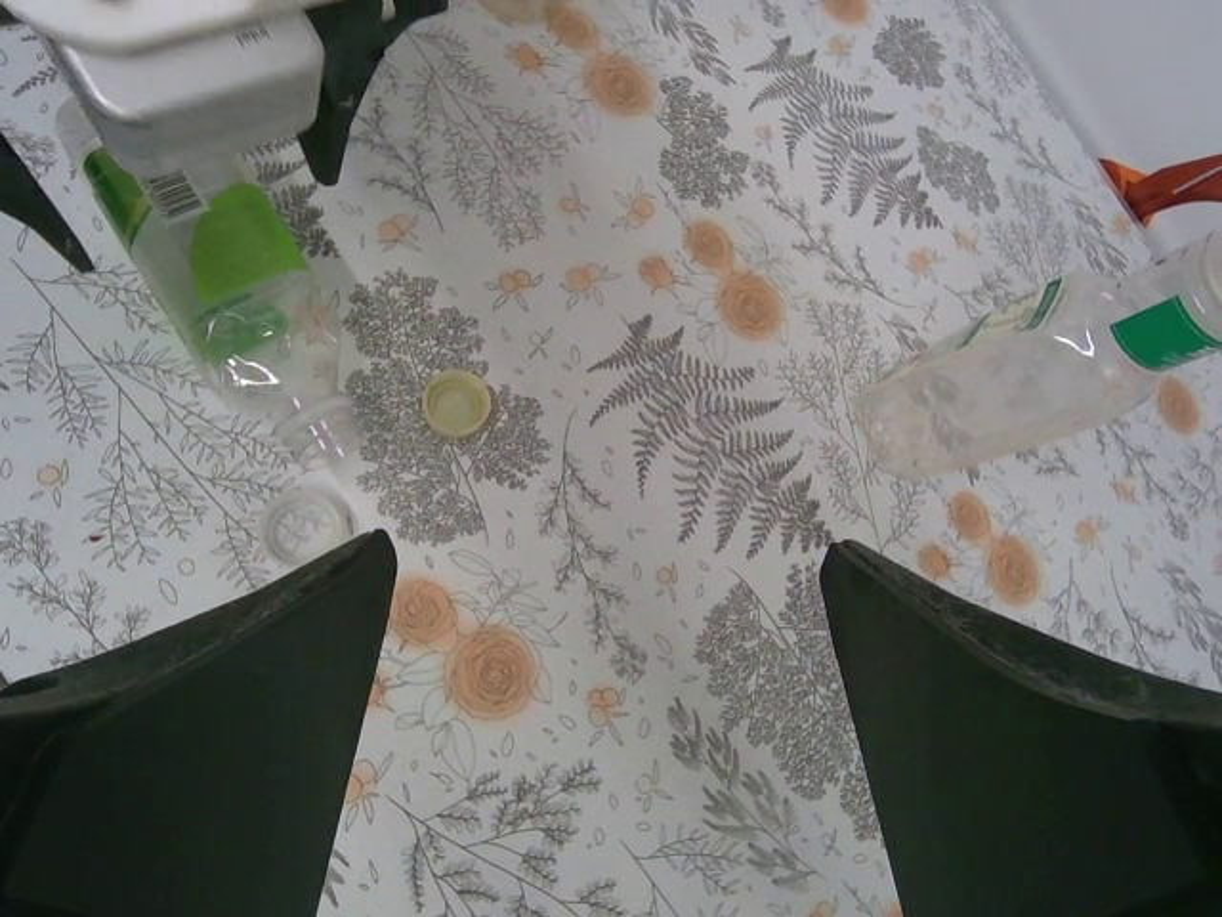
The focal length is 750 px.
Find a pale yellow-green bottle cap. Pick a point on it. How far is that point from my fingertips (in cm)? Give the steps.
Where the fingertips would meet: pixel (605, 552), depth ≈ 14.9 cm
Pale yellow-green bottle cap: pixel (455, 396), depth ≈ 35.1 cm
Ahead = object depth - fingertip depth = 35.1 - 14.9 = 20.2 cm
Right of the fingertips ≈ -7.3 cm
Down from the fingertips ≈ -4.7 cm
Total distance = √(ahead² + right² + down²) = √(20.2² + (-7.3)² + (-4.7)²) = 22.0 cm
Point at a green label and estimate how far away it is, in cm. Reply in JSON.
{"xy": [1159, 339], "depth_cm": 27.6}
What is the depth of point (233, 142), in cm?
15.3
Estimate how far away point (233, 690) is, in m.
0.087
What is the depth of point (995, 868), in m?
0.083
